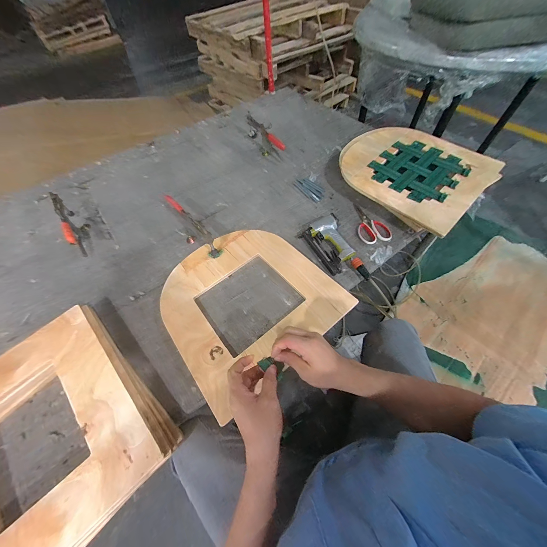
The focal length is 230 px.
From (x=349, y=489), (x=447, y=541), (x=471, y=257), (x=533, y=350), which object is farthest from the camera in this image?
(x=471, y=257)

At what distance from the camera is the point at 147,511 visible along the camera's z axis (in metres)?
0.807

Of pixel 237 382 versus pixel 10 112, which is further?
pixel 10 112

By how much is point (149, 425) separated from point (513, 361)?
1.379 m

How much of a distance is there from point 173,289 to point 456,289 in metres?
1.313

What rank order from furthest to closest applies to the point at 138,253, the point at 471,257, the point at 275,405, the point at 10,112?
1. the point at 10,112
2. the point at 471,257
3. the point at 138,253
4. the point at 275,405

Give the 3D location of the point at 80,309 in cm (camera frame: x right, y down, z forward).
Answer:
(-51.0, 9.4, 61.3)

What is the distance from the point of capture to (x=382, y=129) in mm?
956

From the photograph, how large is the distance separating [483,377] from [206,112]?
7.848ft

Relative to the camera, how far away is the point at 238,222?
0.835 meters

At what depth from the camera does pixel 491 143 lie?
1.861 meters

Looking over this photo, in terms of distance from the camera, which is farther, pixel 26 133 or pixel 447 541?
pixel 26 133

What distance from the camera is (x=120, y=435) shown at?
1.514ft

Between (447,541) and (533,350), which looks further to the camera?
(533,350)

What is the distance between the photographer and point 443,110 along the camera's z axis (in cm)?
119.2

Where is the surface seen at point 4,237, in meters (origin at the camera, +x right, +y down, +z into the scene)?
(-1.000, -0.134, 0.861)

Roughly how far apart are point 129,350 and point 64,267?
1.366ft

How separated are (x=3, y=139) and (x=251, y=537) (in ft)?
8.949

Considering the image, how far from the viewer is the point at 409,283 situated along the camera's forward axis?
1.232 m

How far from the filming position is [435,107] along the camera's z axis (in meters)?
1.238

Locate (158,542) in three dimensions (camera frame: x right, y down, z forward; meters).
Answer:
(-0.382, 0.894, 0.769)

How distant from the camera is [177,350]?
0.599 metres

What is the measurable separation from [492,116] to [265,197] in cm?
202.1
